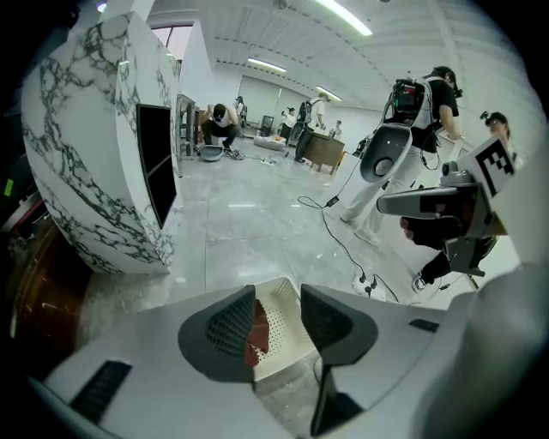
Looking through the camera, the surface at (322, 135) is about 2.26 meters away.
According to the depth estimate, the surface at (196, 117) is 1.74 meters from the camera.
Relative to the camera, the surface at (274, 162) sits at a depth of 2.23 meters.
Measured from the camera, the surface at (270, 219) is 0.91 meters away.
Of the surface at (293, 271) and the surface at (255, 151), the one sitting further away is the surface at (255, 151).
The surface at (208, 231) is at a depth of 0.68 meters.
